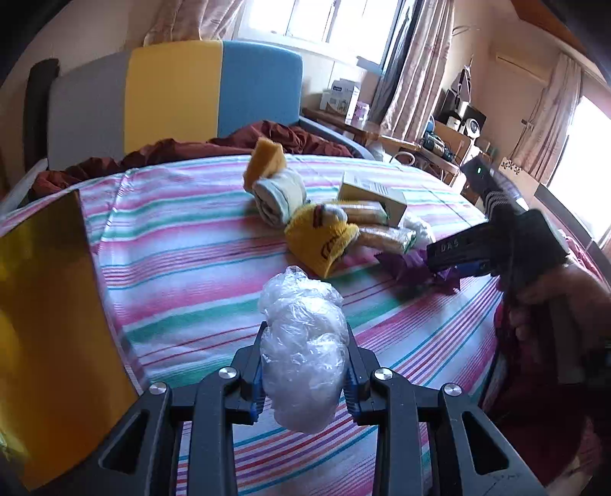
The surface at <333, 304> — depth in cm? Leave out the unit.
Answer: 10.4
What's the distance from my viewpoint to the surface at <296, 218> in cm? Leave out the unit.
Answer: 23.0
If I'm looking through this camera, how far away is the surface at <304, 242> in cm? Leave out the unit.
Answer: 22.5
